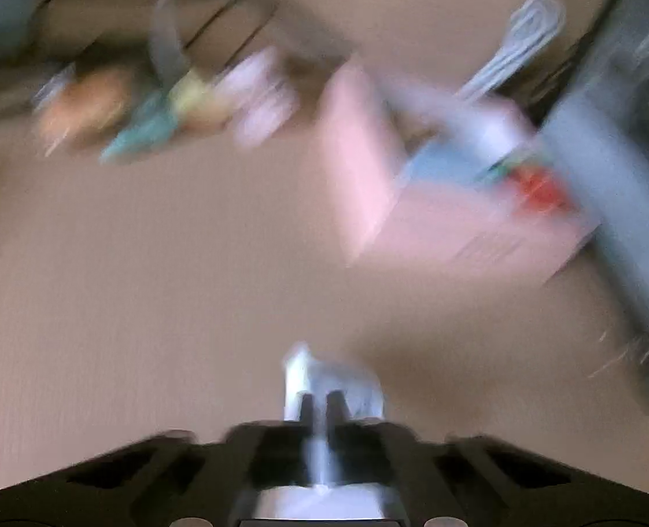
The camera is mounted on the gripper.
Can you see whether pixel x=647, y=69 or pixel x=431, y=80 is farther from the camera?
=> pixel x=431, y=80
How far is pixel x=298, y=246 from me, looking through this camera, in m? Number only.
=> 0.297
Of pixel x=588, y=39 and pixel x=110, y=368, which sits deeper in the scene?
=> pixel x=588, y=39
What depth would a depth sensor at the camera report for pixel x=338, y=121, in m? Number only.
=> 0.362
What depth would a depth sensor at the camera report for pixel x=166, y=288, in m? Number only.
=> 0.243
How far is pixel x=647, y=69 to pixel x=110, y=368, in m? Number only.
=> 0.516
